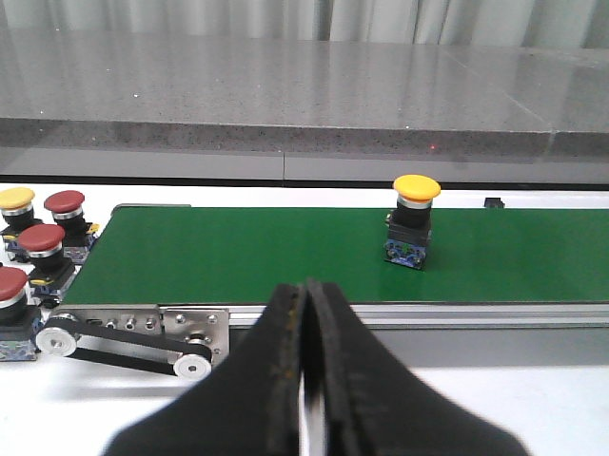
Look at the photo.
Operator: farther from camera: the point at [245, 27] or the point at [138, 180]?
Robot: The point at [245, 27]
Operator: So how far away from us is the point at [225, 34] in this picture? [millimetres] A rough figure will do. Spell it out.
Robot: One thousand one hundred eighty-seven millimetres
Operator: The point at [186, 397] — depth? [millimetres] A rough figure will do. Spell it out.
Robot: Sixty-seven millimetres
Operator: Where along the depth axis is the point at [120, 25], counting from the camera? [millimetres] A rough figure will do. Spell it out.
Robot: One thousand one hundred sixty-two millimetres
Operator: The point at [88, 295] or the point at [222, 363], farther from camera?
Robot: The point at [88, 295]
